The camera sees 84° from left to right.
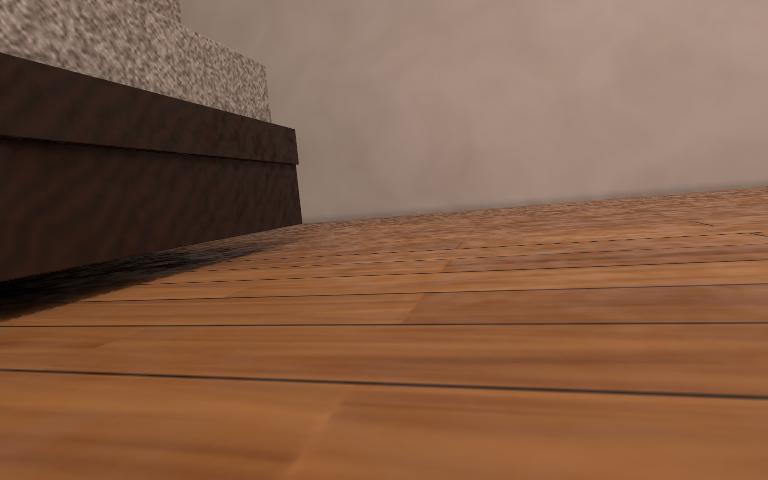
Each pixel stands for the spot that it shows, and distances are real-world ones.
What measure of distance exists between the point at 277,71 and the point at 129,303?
1.995 metres

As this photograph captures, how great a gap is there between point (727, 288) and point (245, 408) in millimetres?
402

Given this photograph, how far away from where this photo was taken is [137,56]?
2.533 ft

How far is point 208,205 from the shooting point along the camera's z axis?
33.70 inches

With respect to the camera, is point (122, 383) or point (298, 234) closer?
point (122, 383)

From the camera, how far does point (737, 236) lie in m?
0.628

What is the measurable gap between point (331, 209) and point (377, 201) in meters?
0.262

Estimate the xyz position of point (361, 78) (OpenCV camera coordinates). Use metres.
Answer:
(-0.114, -0.816, 2.155)

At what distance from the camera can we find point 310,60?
2217mm

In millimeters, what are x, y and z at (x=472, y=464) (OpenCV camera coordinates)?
(35, 88, 167)

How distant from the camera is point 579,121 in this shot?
1.907m

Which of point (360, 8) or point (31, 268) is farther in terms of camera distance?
point (360, 8)

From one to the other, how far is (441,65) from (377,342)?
1969 millimetres

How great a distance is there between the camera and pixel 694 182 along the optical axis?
1815 millimetres

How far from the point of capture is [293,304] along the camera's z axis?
0.464 metres

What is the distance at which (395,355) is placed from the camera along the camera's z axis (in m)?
0.289

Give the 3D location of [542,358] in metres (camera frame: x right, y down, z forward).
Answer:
(0.097, 0.073, 0.261)

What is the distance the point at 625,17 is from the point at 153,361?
2.173m

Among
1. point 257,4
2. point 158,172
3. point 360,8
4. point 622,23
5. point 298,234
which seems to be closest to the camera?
point 158,172

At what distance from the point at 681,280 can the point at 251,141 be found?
0.879 metres

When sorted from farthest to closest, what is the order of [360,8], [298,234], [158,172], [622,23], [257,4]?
[257,4] > [360,8] > [622,23] > [298,234] > [158,172]

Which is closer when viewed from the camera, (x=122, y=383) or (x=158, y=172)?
(x=122, y=383)

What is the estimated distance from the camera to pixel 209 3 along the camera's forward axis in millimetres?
2336
